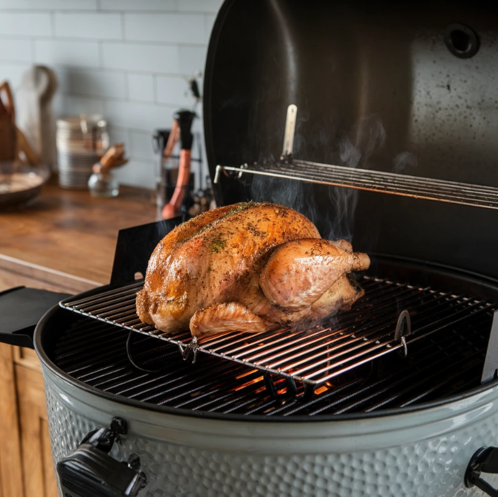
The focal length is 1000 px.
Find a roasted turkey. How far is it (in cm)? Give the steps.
Location: (246, 272)
Endpoints: (144, 285), (368, 261)
Apparent size = √((368 - 144)² + (285 - 261)²) = 225 px
Real size ≈ 32.0 cm
Distance = focal length · real size / apparent size = 1000 · 32.0 / 225 = 142.2 cm
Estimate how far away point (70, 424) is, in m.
1.330
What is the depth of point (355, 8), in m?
1.590
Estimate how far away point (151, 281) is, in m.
1.423
